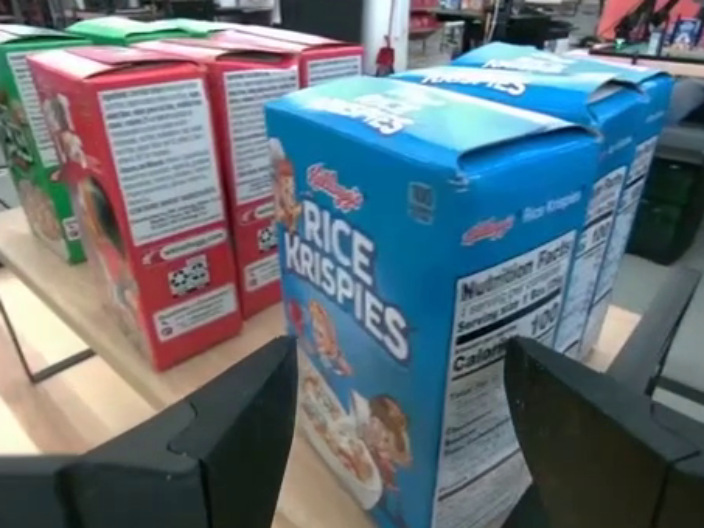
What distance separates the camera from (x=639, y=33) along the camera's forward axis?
8.033 feet

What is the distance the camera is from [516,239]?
9.8 centimetres

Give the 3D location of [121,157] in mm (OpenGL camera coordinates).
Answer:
(-80, 37, -177)

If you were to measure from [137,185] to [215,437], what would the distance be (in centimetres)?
14.4

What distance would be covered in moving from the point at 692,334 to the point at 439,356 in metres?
2.40

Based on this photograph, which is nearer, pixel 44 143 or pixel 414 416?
pixel 414 416

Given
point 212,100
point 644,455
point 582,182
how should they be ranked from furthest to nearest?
point 212,100 > point 582,182 > point 644,455

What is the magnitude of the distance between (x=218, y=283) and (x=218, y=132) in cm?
6.5

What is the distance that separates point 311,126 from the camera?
4.43 inches

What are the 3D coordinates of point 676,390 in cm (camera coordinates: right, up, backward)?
(115.5, -45.1, -174.5)

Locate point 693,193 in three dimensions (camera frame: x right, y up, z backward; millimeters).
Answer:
(1703, 352, -2461)

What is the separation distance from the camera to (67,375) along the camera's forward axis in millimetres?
435

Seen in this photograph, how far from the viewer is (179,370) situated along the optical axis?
221mm

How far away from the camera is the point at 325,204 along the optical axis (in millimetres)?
118

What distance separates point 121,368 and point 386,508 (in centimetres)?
14.5

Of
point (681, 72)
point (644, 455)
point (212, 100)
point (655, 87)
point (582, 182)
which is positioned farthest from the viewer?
point (681, 72)

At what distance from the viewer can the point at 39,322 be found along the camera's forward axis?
0.50 meters

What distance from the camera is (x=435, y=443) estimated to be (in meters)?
0.11

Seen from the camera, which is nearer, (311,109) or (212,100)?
(311,109)

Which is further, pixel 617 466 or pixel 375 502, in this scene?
pixel 375 502

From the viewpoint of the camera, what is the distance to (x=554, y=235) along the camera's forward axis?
0.11m

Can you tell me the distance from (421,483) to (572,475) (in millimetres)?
51

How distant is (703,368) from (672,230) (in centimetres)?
98.1
